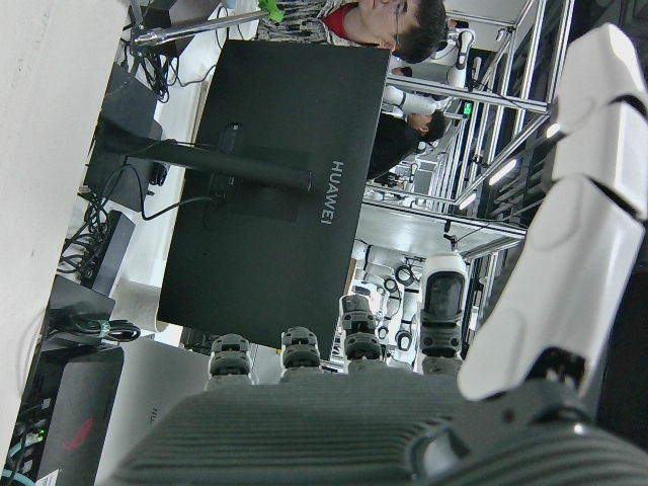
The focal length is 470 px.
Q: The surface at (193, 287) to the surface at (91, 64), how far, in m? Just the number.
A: 0.508
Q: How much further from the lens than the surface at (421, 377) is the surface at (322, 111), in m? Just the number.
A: 0.854
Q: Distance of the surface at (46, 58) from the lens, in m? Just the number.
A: 0.498
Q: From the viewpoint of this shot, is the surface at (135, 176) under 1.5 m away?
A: Yes.
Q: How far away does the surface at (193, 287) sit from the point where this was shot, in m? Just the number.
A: 0.977
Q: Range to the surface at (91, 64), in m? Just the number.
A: 0.572
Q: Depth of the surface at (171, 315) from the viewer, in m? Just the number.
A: 0.982
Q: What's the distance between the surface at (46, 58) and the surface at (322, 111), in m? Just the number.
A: 0.552
